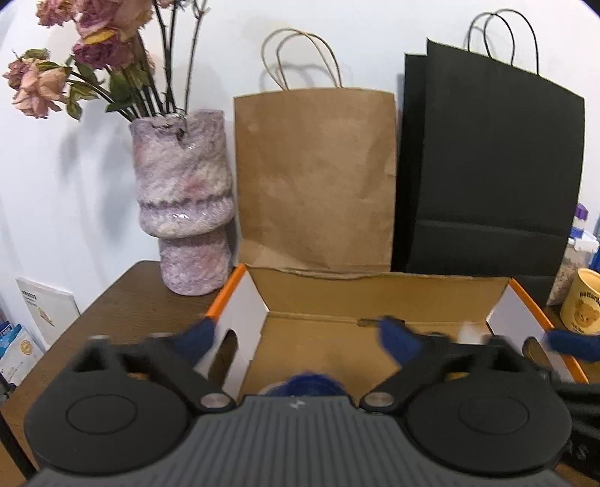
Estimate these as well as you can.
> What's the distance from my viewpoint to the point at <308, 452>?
about 4.3 centimeters
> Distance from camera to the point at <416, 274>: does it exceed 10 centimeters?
yes
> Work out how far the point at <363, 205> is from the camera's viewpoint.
about 32.7 centimeters
